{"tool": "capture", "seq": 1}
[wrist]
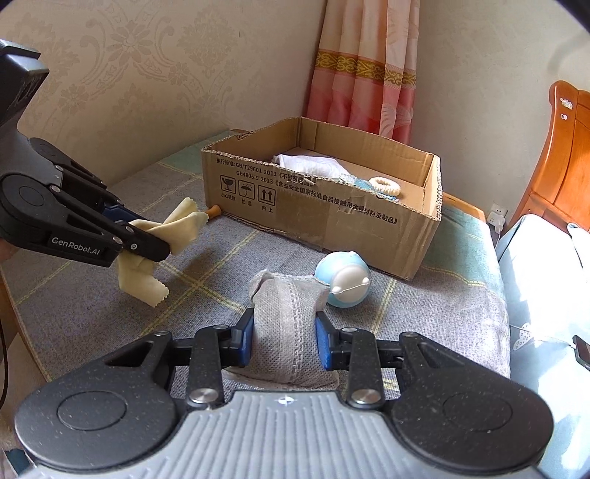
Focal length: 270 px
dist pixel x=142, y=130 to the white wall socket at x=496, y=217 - 137.0 centimetres
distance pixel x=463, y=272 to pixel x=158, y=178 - 43.9 centimetres
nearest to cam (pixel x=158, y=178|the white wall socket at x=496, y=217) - pixel x=158, y=178
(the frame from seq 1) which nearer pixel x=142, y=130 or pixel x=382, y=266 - pixel x=382, y=266
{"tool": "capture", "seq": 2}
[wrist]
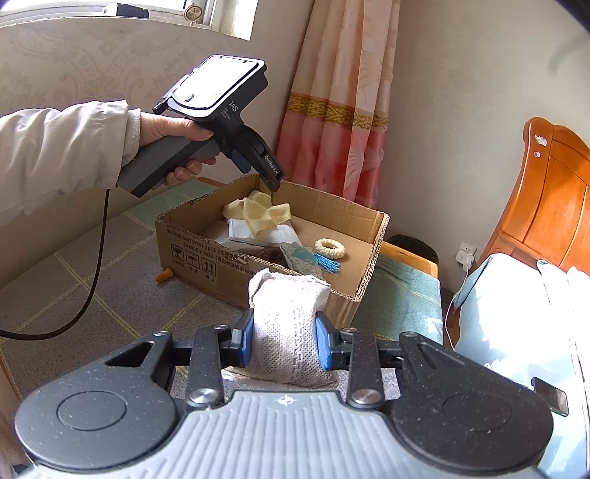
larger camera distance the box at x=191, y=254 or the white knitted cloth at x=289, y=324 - the box
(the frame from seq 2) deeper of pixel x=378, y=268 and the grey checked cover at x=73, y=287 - pixel x=378, y=268
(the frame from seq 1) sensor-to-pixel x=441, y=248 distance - 30.7 centimetres
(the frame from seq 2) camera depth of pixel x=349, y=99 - 74.7 centimetres
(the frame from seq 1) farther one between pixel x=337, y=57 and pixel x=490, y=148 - pixel x=490, y=148
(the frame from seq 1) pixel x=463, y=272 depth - 27.4 centimetres
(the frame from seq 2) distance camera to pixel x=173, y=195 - 52.3 centimetres
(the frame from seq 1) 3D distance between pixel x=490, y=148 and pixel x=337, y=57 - 76.7 centimetres
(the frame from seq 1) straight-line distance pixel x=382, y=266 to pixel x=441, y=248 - 11.7 centimetres
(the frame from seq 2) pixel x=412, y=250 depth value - 118.3 centimetres
